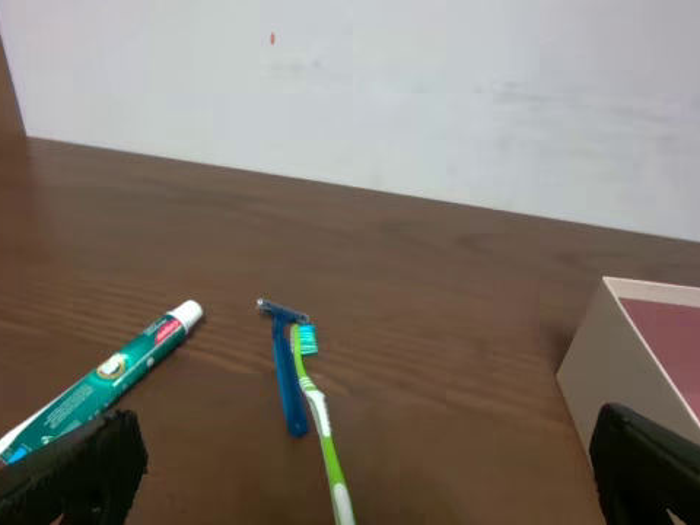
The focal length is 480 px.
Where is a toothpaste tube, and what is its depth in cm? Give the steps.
Position in the image: (79, 406)
Opposite edges: (90, 373), (111, 401)
Apparent span = sqrt((111 - 90)**2 + (401 - 373)**2) = 35 px
Real span ~ 2.2 cm
Distance from the camera = focal length * real span / apparent span = 480 * 2.2 / 35 = 30.2 cm
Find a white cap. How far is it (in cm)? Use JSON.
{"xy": [188, 312], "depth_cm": 34.6}
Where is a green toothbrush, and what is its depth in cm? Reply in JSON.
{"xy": [302, 330], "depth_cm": 35.8}
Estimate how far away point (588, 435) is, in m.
0.30
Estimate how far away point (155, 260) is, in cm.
43.5
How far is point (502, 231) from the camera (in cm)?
56.2
